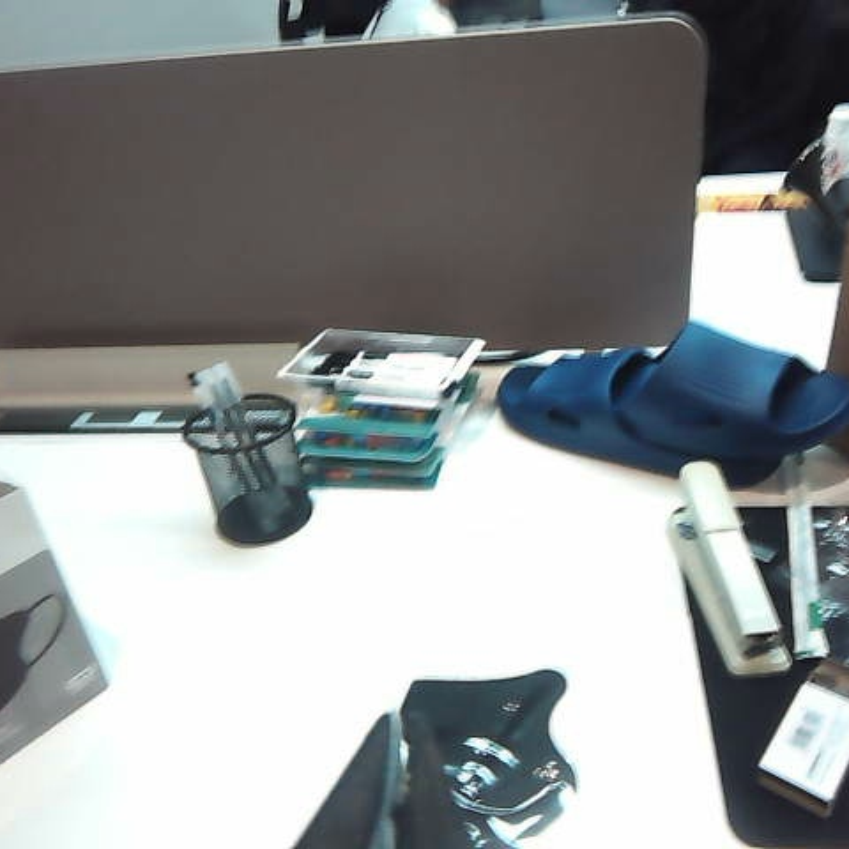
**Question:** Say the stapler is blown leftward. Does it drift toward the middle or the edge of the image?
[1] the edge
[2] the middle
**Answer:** 2

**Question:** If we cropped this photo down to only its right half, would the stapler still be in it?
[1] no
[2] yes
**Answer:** 2

